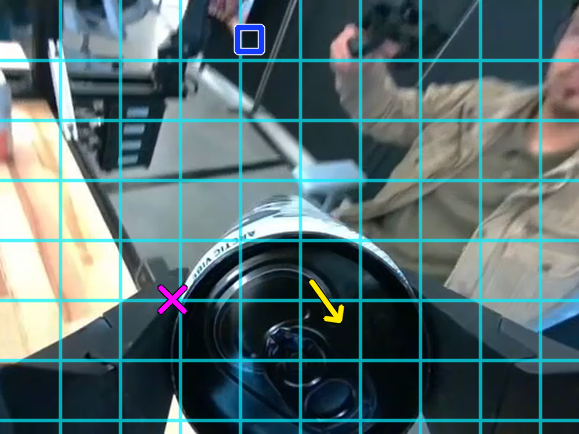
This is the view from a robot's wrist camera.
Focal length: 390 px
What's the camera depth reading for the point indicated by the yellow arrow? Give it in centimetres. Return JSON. {"value_cm": 8.4}
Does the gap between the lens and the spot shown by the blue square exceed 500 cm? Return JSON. {"value": false}
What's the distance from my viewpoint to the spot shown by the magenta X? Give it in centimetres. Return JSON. {"value_cm": 8.5}
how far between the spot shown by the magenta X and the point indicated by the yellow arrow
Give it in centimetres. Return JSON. {"value_cm": 3.7}
